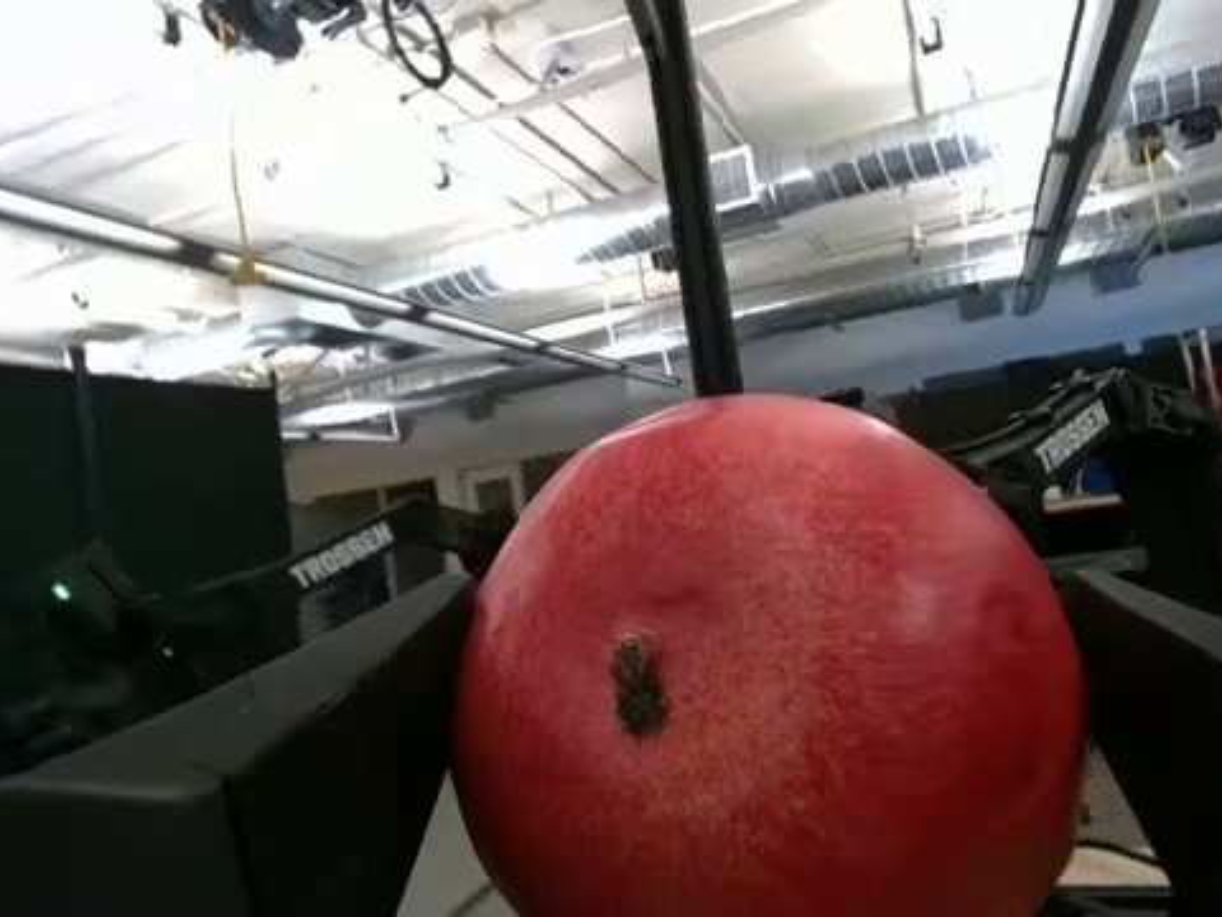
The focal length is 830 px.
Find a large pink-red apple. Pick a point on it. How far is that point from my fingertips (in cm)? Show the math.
Where the fingertips would meet: at (765, 602), depth ≈ 10.9 cm
Large pink-red apple: at (770, 709), depth ≈ 7.9 cm
Ahead = object depth - fingertip depth = 7.9 - 10.9 = -3.0 cm
Right of the fingertips ≈ -0.2 cm
Down from the fingertips ≈ 0.5 cm
Distance = sqrt(ahead^2 + right^2 + down^2) = sqrt((-3.0)^2 + (-0.2)^2 + 0.5^2) = 3.0 cm
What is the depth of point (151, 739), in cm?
6.3
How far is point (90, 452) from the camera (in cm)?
172.4
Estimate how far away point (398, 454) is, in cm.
559.6
